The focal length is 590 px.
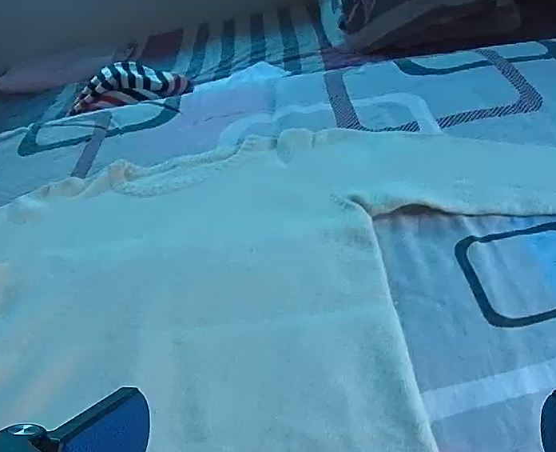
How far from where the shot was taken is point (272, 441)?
13.52 inches

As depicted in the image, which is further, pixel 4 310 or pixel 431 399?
pixel 4 310

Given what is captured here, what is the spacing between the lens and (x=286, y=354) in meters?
0.40

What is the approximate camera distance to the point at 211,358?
1.348 feet

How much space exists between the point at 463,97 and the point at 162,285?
43.1 centimetres

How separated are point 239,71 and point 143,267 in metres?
1.16

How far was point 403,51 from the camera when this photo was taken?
159.9 cm

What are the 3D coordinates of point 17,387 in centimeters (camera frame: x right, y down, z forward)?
(-20.2, 12.0, 41.4)

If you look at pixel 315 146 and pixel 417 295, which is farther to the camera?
pixel 315 146

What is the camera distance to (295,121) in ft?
2.33

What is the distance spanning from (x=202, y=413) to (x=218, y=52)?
166.8 centimetres

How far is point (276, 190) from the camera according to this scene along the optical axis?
580 millimetres

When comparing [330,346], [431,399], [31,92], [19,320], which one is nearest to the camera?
[431,399]

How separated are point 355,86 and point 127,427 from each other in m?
0.71

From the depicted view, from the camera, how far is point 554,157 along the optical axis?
0.55 meters

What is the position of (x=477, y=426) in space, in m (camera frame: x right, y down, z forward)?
(0.116, 0.119, 0.326)

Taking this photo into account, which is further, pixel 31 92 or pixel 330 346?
pixel 31 92

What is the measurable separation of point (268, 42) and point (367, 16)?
0.38 metres

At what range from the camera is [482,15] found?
5.000 feet

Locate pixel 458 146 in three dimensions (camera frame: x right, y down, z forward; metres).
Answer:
(0.185, -0.083, 0.596)

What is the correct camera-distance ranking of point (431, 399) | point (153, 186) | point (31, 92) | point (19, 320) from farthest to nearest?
1. point (31, 92)
2. point (153, 186)
3. point (19, 320)
4. point (431, 399)

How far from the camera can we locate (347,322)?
418mm

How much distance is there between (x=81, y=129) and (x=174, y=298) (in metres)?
0.46
